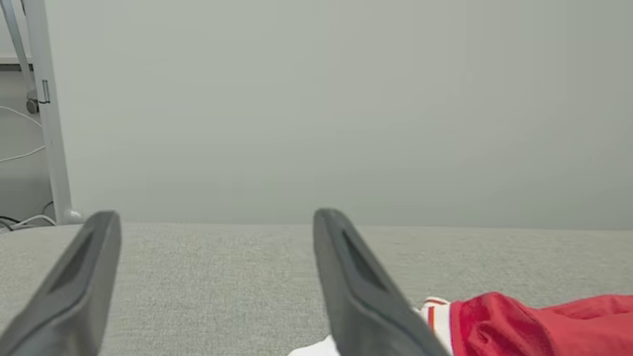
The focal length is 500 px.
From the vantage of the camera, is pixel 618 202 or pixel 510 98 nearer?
pixel 510 98

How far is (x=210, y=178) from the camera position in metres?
0.721

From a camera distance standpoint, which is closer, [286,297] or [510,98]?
[286,297]

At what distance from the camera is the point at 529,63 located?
2.315 feet

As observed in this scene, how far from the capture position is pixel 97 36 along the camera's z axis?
61.8cm

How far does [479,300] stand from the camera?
1.084ft

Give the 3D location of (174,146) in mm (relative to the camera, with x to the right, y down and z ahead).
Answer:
(-204, -48, 695)

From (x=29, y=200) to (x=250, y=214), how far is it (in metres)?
0.837

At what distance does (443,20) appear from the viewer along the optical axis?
2.196 feet

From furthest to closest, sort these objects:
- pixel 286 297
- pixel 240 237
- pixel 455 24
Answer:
pixel 455 24
pixel 240 237
pixel 286 297

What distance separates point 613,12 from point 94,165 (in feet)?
2.324

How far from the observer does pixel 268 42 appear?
0.651m

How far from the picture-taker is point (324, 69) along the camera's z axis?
2.216ft

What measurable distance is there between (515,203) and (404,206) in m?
0.156

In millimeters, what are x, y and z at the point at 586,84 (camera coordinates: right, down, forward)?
(338, -119, 727)

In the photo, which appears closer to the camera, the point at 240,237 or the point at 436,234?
the point at 240,237

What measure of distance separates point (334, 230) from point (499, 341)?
9.64 inches

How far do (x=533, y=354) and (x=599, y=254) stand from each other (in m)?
0.257

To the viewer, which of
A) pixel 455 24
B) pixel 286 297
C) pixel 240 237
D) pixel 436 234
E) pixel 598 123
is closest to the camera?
pixel 286 297

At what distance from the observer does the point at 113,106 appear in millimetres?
659

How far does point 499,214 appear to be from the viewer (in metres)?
0.792

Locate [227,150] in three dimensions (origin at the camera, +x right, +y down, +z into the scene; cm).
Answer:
(-12.7, -4.1, 70.5)

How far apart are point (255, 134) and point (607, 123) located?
1.531ft
